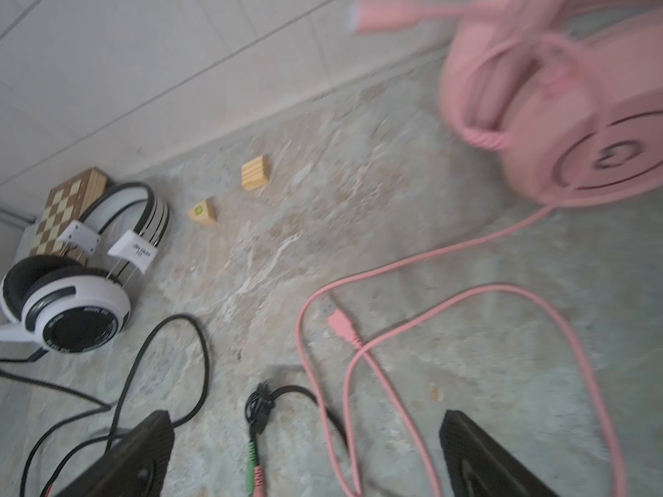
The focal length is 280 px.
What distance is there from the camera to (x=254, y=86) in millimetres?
369

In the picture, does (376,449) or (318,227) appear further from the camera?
(318,227)

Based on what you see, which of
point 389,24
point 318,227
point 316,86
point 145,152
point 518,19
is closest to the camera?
point 389,24

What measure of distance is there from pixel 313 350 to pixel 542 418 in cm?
16.0

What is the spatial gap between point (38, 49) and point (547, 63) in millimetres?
490

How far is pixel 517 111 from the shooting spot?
7.14 inches

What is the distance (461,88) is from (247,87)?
0.27 m

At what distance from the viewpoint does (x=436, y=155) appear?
274 mm

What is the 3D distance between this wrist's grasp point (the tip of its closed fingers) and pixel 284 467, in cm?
16.9

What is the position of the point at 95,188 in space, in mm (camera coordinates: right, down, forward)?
(-416, -99, 458)

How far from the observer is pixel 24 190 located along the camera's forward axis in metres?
0.51

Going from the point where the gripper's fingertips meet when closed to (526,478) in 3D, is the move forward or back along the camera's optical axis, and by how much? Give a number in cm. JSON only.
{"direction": "back", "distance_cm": 2.5}

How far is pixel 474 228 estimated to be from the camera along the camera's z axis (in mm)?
238

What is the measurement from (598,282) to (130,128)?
556 mm

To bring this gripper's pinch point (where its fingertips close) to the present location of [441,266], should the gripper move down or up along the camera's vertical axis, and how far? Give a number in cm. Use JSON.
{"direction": "up", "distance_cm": 4.1}

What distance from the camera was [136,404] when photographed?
28.5 cm

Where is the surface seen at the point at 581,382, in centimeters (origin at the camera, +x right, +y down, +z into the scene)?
(15.2, 7.8, 18.3)

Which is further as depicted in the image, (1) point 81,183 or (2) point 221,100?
(1) point 81,183

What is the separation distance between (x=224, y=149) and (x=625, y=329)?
0.43m

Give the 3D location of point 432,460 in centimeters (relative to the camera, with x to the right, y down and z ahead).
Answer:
(6.8, 13.5, 18.9)

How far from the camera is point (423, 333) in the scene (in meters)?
0.22

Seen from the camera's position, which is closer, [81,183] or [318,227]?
[318,227]

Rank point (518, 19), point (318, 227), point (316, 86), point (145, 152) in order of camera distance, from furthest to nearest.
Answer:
point (145, 152) > point (316, 86) > point (318, 227) > point (518, 19)

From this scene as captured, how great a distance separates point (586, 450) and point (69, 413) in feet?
1.68

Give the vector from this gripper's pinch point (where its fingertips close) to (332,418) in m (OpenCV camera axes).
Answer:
(0.010, 0.071, 0.126)

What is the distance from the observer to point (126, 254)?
0.31 metres

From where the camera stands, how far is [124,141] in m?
0.43
